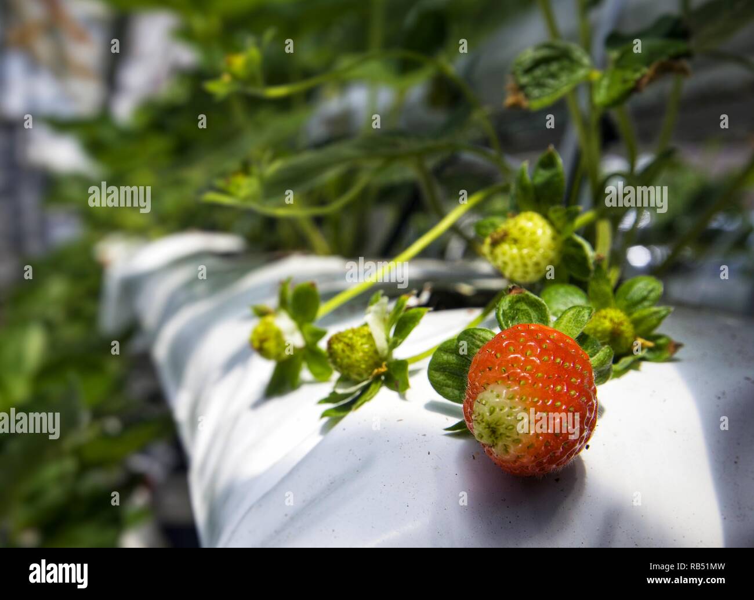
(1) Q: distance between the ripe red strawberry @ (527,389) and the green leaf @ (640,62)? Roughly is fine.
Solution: 0.10 m
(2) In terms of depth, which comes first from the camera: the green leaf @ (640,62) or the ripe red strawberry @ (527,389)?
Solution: the ripe red strawberry
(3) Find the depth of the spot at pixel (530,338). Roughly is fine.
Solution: 0.18 m
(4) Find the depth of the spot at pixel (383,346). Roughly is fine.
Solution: 0.22 m
